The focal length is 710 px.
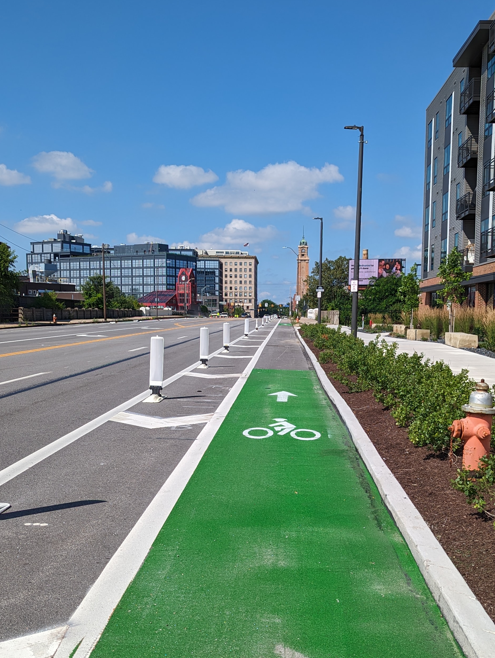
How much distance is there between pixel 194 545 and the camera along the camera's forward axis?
516 centimetres

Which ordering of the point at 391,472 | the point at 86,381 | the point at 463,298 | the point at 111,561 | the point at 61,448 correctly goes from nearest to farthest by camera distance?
the point at 111,561, the point at 391,472, the point at 61,448, the point at 86,381, the point at 463,298

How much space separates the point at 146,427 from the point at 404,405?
3.66 m

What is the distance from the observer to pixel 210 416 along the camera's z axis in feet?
36.9

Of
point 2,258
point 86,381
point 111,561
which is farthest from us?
point 2,258

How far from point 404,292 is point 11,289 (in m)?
40.5

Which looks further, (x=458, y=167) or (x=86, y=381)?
(x=458, y=167)

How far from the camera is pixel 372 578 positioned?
452 centimetres

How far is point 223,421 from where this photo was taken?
10.8m

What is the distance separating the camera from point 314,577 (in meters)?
4.55

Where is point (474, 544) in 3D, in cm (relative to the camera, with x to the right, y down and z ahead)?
(163, 154, 494)

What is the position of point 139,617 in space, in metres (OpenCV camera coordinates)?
(-0.61, 1.63, 3.93)

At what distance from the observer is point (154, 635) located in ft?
12.2

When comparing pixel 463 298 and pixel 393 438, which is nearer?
pixel 393 438

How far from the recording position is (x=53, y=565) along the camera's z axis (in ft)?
15.7

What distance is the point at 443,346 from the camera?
29.1 metres

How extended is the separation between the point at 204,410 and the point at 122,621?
7.94 metres

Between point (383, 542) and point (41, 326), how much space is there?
55.7 metres

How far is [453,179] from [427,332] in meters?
23.2

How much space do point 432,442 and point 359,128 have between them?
924 inches

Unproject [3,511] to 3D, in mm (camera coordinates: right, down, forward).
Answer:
(-2047, 1535, 5962)

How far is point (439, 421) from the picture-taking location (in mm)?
7281

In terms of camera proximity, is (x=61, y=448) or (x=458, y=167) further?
(x=458, y=167)
